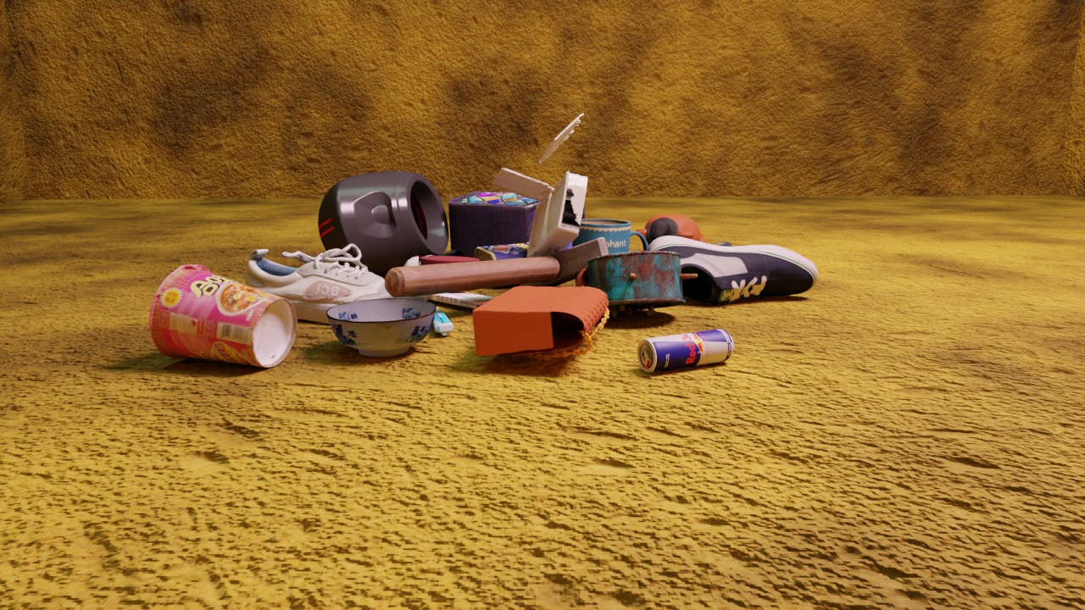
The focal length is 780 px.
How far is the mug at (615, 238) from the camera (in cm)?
110.8
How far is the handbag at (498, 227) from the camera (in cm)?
140.2
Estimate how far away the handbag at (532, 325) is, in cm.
80.6
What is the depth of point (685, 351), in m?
0.737
